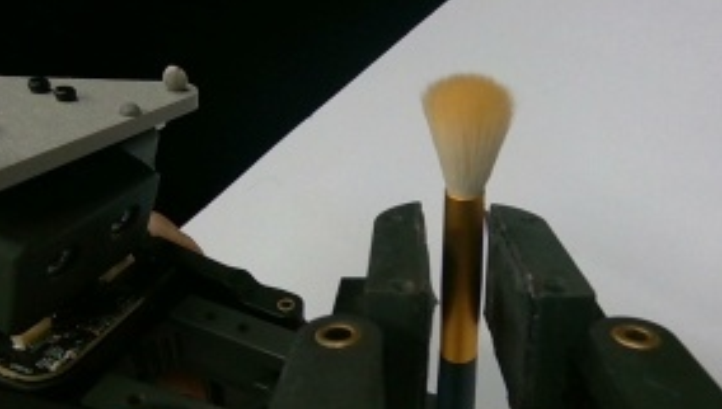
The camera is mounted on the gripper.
Point 601,407 — depth, in inches?
2.5 inches
How far is point 377,275 from where the picture was taken, in inches?
3.2 inches
What's the distance from my viewpoint to point 105,209, in inches?
5.4 inches
Seen from the camera, which is farther off, point 90,275 or point 392,69?
Point 392,69
Depth of point 568,26 from the viewer, in inches?
16.6 inches
what is distance of point 255,219 to the camera
In inches, please.
18.0 inches
Now find how far point 105,209 is from point 568,26. In inches, please.
15.3 inches
